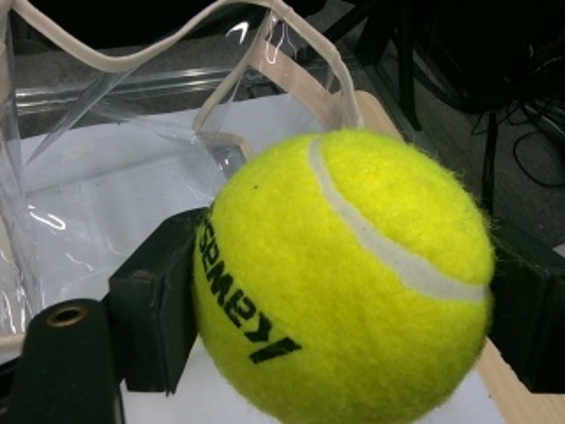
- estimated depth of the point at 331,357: 63mm
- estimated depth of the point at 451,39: 1393mm
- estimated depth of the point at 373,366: 62mm
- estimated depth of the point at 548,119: 1580mm
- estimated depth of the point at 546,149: 1500mm
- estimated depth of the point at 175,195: 397mm
